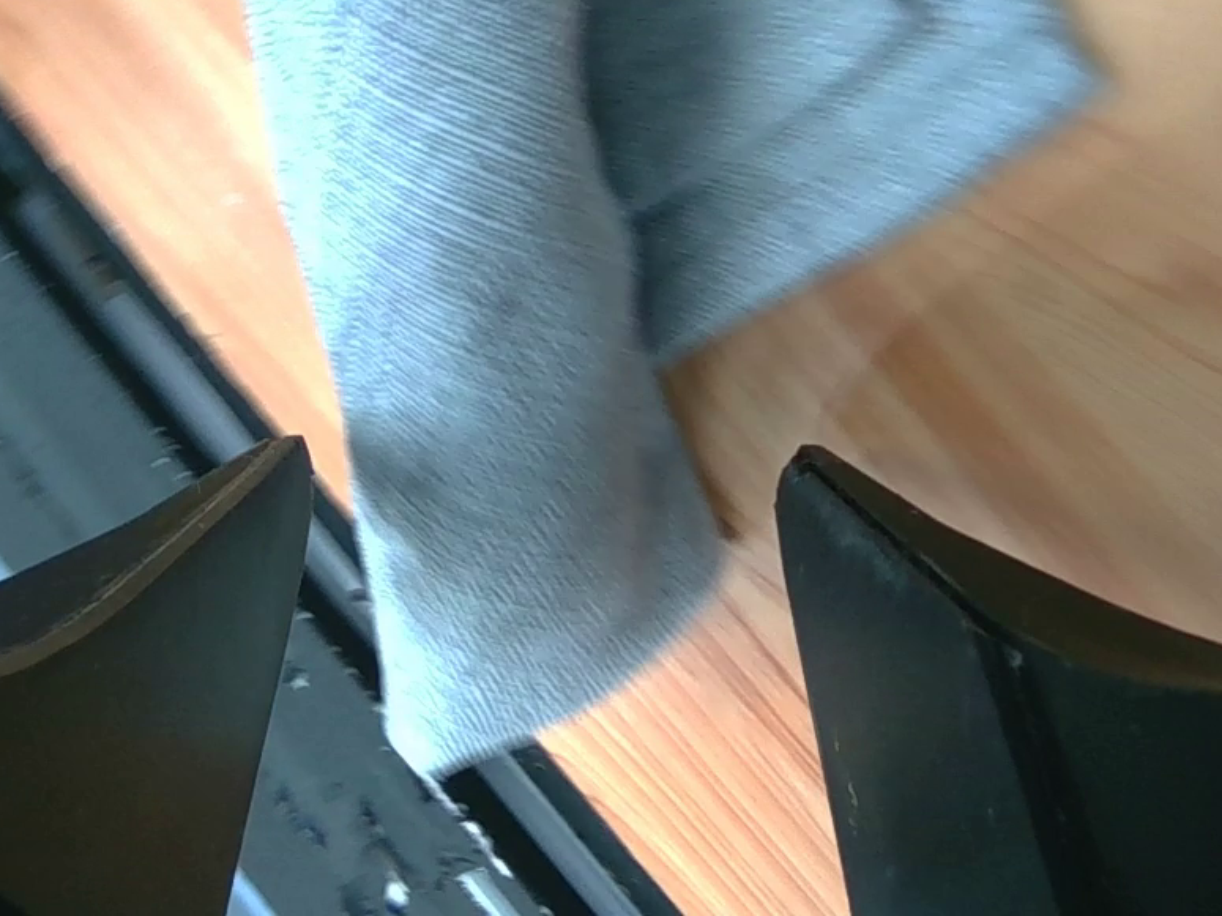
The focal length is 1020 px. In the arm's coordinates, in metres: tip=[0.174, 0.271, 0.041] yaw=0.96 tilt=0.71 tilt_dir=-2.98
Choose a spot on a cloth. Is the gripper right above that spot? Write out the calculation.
Cloth: at (656, 27)
Where the gripper would land: (538, 461)
Gap right in the picture ~ 0.005 m
Gap up in the picture ~ 0.059 m
Picture right, in the arm's axes = (cos(yaw), sin(yaw)) = (cos(0.96), sin(0.96)) = (0.574, 0.819)
Picture up, in the arm's axes = (-sin(yaw), cos(yaw)) = (-0.819, 0.574)
Move = gap right * picture right + gap up * picture up = 0.005 * (0.574, 0.819) + 0.059 * (-0.819, 0.574) = (-0.045, 0.038) m
Target = tip + move = (0.174, 0.271) + (-0.045, 0.038) = (0.129, 0.309) m
Distance to move = sqrt((-0.045)**2 + 0.038**2) = 0.059 m
Lined up (within 0.02 m)? 0.059 >= 0.02, so no
